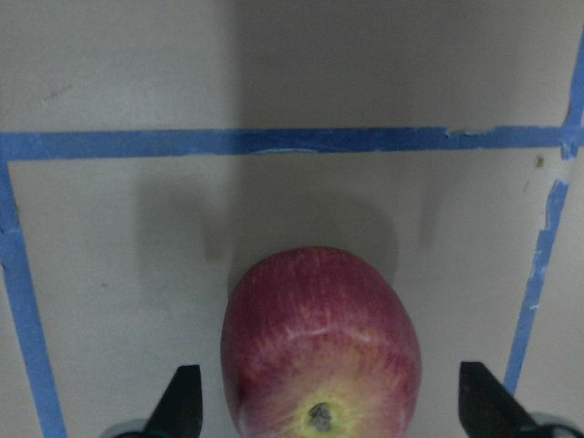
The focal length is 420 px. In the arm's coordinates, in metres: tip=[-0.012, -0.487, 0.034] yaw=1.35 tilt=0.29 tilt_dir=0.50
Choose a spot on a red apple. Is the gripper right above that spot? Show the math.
Red apple: at (321, 362)
Spot straight below the gripper: (327, 372)
Gap right in the image: about -0.008 m
Gap up in the image: about 0.021 m
Image right, in the arm's axes = (cos(yaw), sin(yaw)) = (cos(1.35), sin(1.35)) = (0.219, 0.976)
Image up, in the arm's axes = (-sin(yaw), cos(yaw)) = (-0.976, 0.219)
Move = gap right * image right + gap up * image up = -0.008 * (0.219, 0.976) + 0.021 * (-0.976, 0.219) = (-0.022, -0.003) m
Goal = tip + move = (-0.012, -0.487) + (-0.022, -0.003) = (-0.034, -0.490) m
Distance to move = sqrt((-0.022)^2 + (-0.003)^2) = 0.022 m
Lined up (within 0.02 m)? 0.022 >= 0.02, so no
